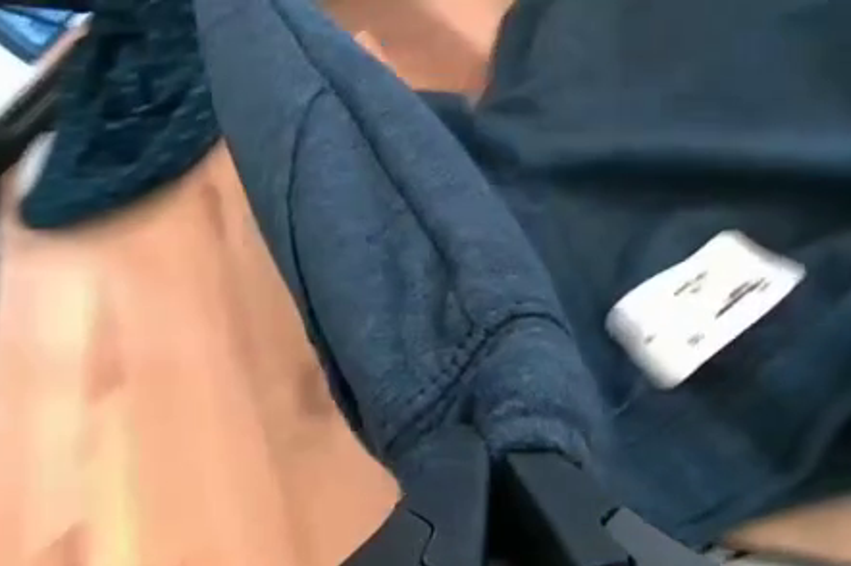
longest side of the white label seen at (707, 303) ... 5.6 cm
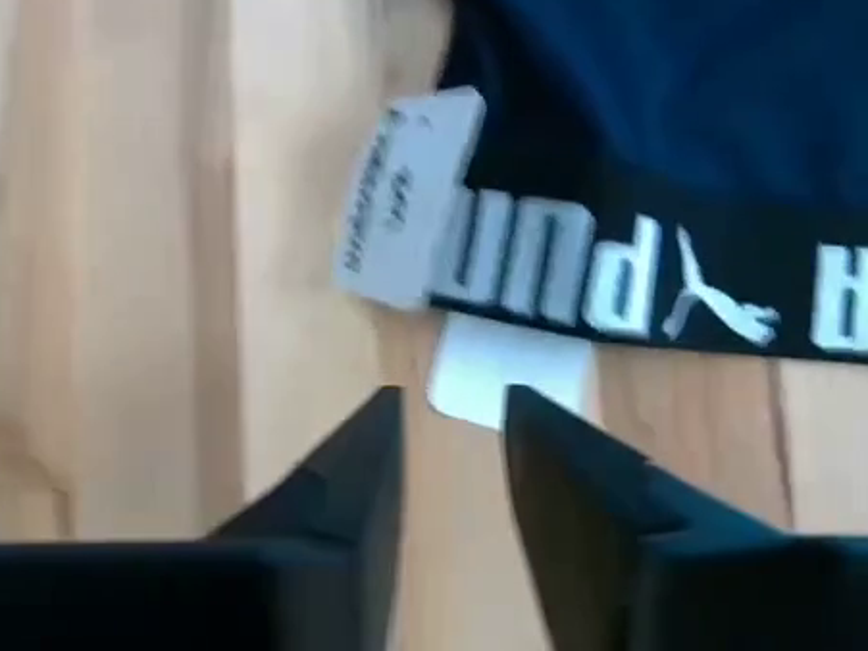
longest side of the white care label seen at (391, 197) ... 5.4 cm
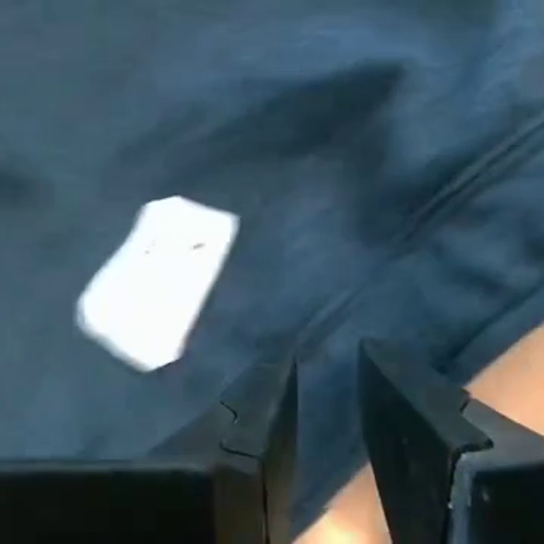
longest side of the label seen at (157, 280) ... 6.3 cm
